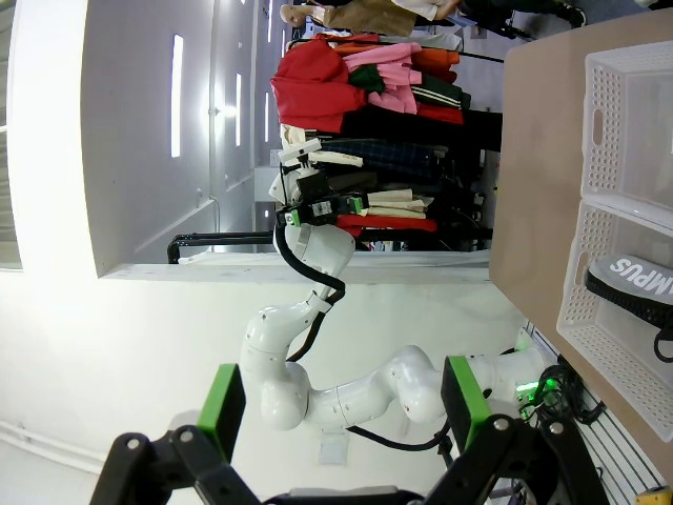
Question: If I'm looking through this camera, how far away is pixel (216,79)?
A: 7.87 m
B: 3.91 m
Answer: B: 3.91 m

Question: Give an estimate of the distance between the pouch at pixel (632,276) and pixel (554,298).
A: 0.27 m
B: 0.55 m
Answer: A: 0.27 m

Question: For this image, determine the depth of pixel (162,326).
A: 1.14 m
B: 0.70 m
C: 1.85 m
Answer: C: 1.85 m

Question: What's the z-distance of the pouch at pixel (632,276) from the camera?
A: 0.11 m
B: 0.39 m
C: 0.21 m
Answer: B: 0.39 m

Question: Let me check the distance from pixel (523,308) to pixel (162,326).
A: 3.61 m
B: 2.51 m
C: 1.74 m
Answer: C: 1.74 m

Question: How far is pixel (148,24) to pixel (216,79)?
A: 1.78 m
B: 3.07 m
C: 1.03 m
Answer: A: 1.78 m

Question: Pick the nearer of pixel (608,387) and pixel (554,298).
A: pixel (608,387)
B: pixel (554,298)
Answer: A: pixel (608,387)

